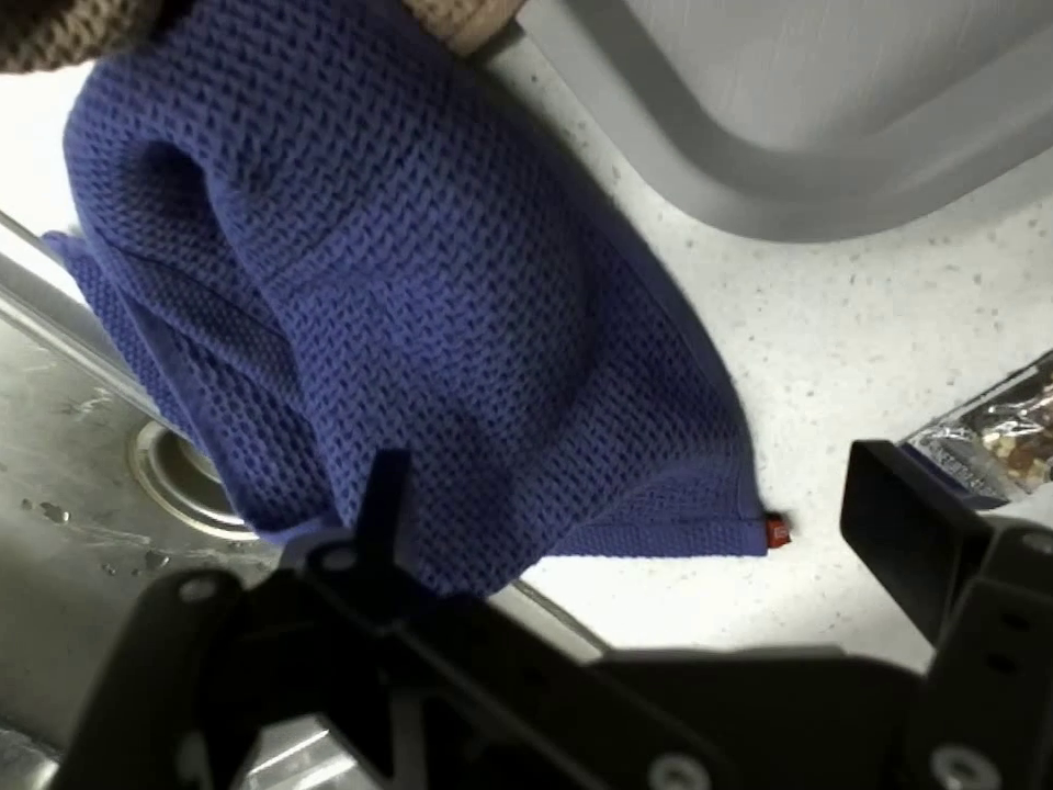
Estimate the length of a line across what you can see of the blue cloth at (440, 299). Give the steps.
Physical size ≈ 15.0 cm
Endpoints: (218, 469), (591, 185)
Apparent size = √((591 − 218)² + (469 − 185)²) = 469 px
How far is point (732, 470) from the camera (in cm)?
28.5
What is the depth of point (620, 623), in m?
0.357
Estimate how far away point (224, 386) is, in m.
0.257
